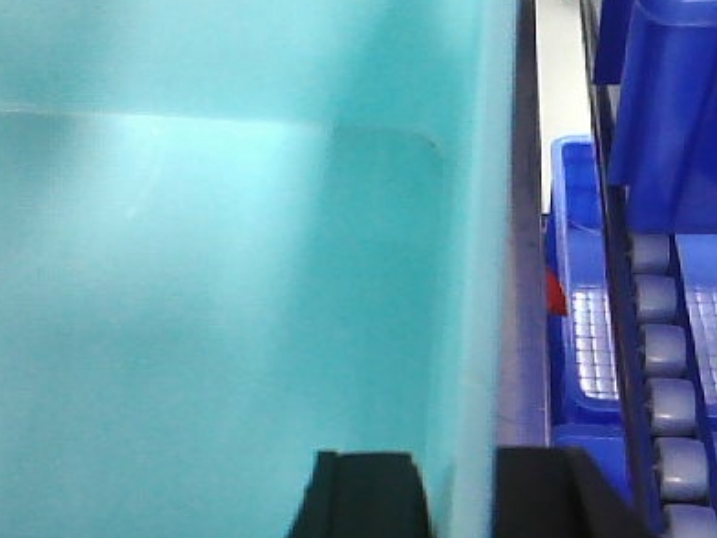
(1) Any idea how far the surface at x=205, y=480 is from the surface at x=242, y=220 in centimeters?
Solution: Roughly 6.4 centimetres.
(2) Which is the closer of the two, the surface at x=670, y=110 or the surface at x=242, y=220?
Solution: The surface at x=242, y=220.
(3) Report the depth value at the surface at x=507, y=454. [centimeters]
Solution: Roughly 11.1 centimetres.
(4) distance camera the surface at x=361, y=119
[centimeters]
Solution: Roughly 23.8 centimetres.
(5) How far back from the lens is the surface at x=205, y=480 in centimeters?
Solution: Roughly 22.6 centimetres.
